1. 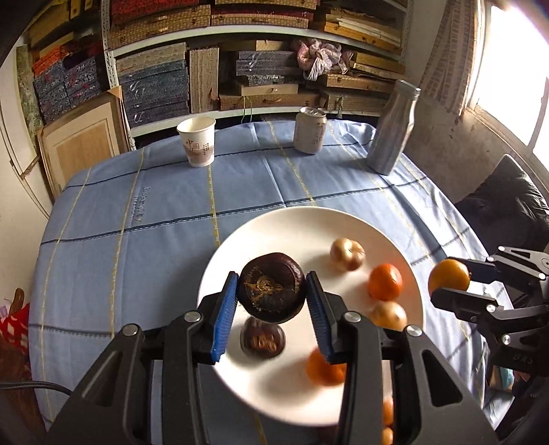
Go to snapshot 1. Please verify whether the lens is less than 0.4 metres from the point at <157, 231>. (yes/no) Yes
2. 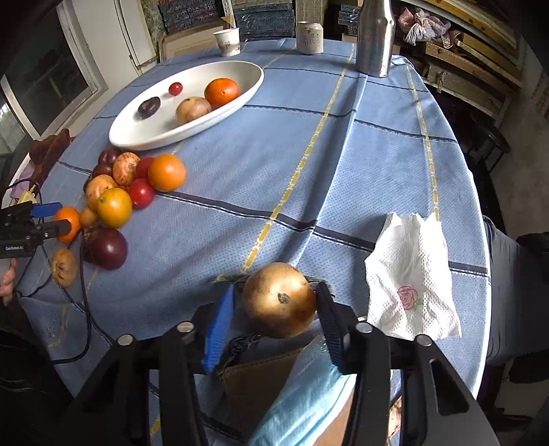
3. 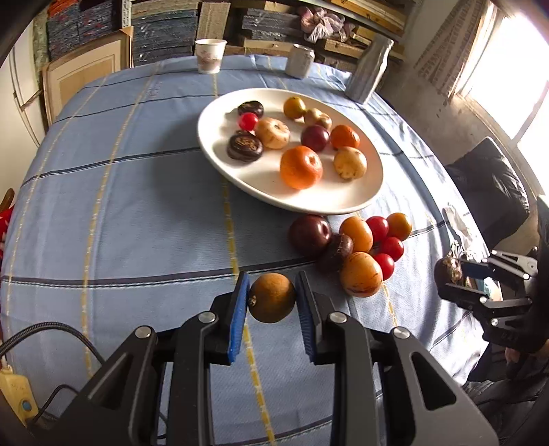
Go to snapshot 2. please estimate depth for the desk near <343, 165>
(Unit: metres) 0.187
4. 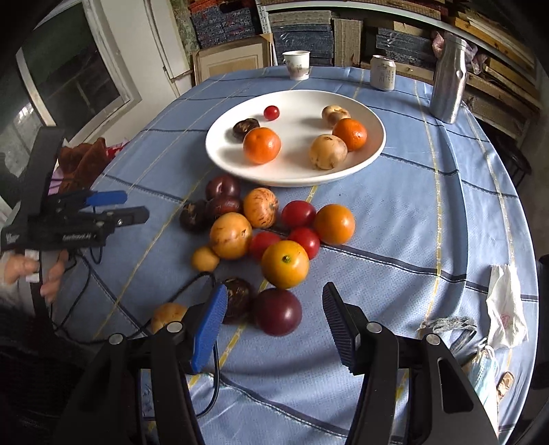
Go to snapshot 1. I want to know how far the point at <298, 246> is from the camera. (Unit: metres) 0.271
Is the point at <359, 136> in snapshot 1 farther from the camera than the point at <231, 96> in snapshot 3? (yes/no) Yes
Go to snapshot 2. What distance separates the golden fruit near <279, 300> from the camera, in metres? 0.109
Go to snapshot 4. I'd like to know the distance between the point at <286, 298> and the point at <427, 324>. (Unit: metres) 0.125
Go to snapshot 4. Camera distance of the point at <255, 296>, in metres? 0.171
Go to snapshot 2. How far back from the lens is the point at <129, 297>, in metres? 0.146
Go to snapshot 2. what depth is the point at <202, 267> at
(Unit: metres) 0.150
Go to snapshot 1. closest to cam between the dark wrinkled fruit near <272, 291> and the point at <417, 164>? dark wrinkled fruit near <272, 291>
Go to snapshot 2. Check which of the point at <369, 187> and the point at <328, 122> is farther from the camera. point at <328, 122>
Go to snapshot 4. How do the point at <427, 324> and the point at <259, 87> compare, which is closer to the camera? point at <427, 324>
